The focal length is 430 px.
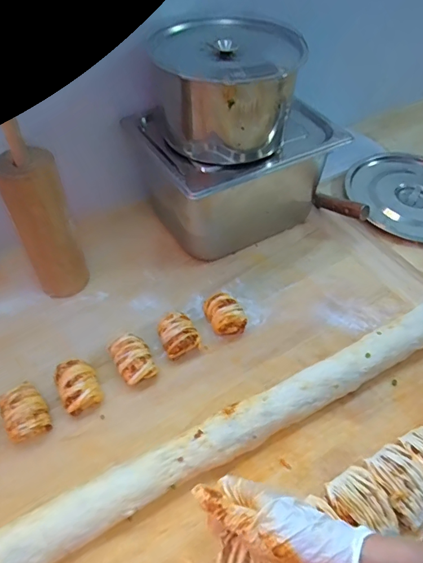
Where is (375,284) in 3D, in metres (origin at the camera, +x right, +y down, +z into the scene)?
(0.297, 0.006, 0.779)

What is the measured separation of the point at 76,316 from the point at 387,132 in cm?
97.9

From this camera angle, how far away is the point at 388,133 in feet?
3.914

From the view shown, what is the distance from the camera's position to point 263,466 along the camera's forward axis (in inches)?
22.00

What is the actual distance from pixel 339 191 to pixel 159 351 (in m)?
0.570

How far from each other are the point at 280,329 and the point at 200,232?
8.48 inches

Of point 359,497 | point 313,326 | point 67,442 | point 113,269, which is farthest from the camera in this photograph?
point 113,269

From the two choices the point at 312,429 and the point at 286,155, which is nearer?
the point at 312,429

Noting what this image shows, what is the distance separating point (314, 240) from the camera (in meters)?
0.858

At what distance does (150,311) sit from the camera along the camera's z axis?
72.9cm

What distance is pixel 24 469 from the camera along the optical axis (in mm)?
550

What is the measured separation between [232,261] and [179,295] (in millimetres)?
124

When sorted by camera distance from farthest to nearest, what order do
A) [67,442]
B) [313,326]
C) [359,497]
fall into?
[313,326]
[67,442]
[359,497]

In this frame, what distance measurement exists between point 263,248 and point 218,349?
257 mm

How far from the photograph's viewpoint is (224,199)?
0.701 meters

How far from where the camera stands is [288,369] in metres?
0.657

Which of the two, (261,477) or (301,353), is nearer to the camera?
(261,477)

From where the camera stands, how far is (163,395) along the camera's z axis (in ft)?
2.033

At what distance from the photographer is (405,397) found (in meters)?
0.620

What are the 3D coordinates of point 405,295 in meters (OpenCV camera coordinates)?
(0.344, 0.026, 0.763)

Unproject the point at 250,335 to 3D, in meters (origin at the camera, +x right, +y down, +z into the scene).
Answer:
(0.062, 0.086, 0.686)

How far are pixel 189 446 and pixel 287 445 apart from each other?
0.450ft
